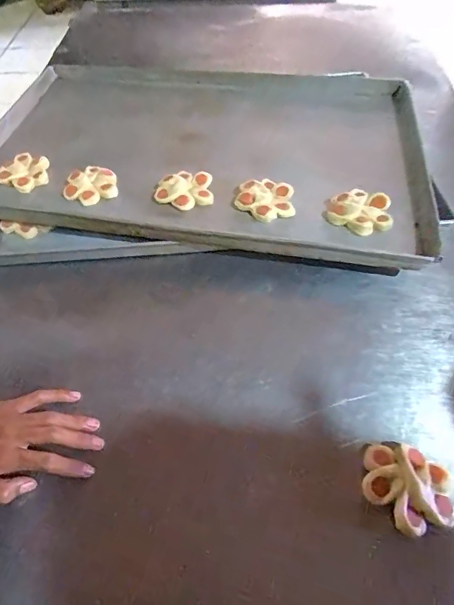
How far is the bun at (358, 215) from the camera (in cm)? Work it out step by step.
Edge pixels: (323, 211), (393, 223)
Real size ≈ 9.9 cm
Size in pixels = √((393 − 323)² + (223 − 211)²) = 71 px
Focal length ≈ 420 px
Distance = focal length × real size / size in pixels = 420 × 9.9 / 71 = 58.6 cm
